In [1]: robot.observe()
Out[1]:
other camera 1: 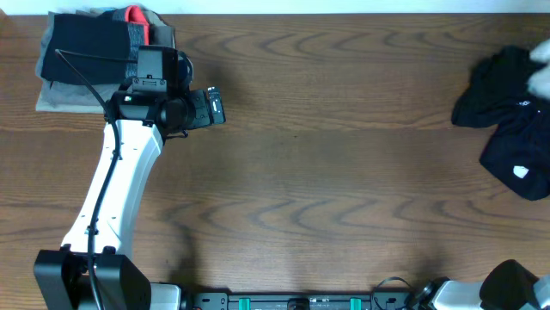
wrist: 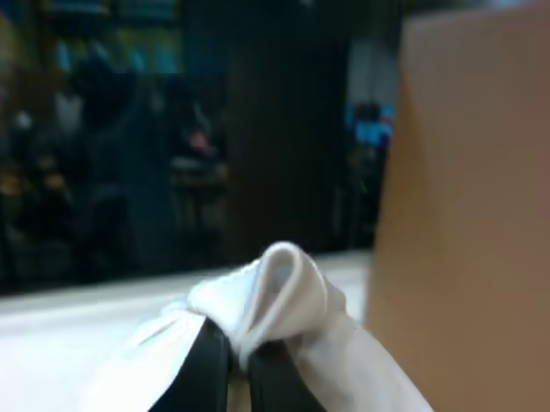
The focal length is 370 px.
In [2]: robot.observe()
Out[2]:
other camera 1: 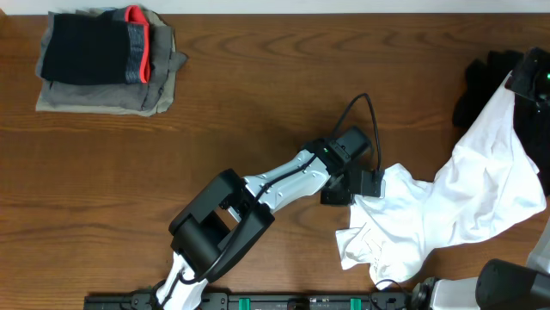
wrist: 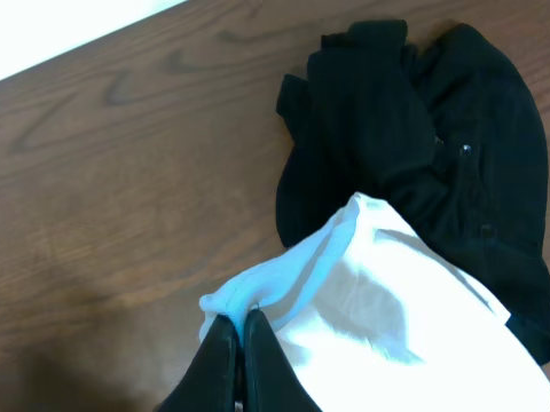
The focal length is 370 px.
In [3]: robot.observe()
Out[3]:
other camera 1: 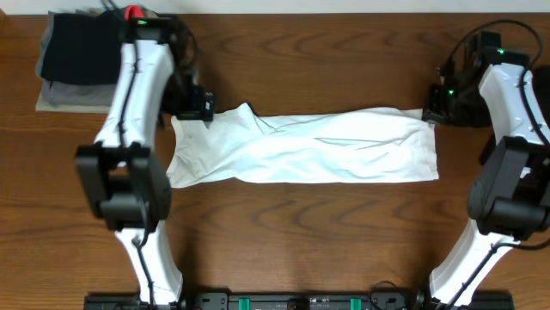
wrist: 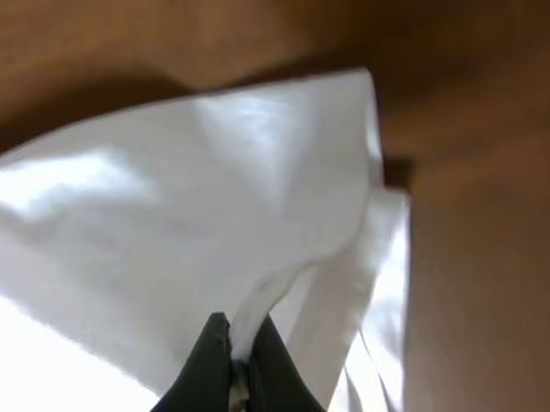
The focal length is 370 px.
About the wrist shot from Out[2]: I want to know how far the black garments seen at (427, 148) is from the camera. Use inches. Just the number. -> 13.2
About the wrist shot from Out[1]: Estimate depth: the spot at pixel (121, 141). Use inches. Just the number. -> 20.2
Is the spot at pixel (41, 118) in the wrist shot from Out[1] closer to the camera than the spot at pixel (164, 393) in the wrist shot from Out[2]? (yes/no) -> no
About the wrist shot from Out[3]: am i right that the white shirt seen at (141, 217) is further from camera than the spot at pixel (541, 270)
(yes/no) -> yes
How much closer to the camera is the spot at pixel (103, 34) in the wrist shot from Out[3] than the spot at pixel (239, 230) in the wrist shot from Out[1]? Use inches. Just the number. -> 18.6
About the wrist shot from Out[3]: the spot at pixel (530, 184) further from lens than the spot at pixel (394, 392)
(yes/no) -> no
